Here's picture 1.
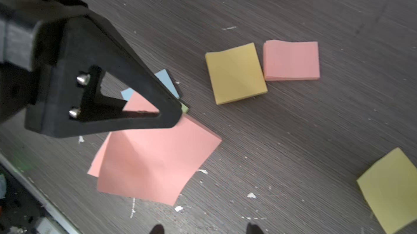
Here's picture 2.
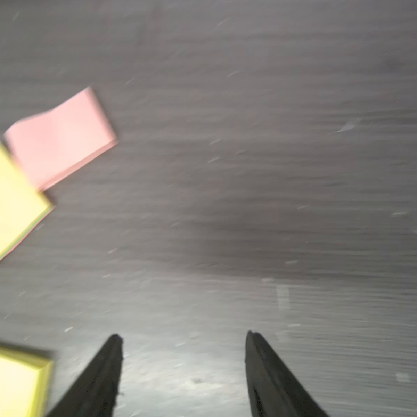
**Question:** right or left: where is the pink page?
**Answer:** Left.

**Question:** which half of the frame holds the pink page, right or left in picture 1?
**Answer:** Right.

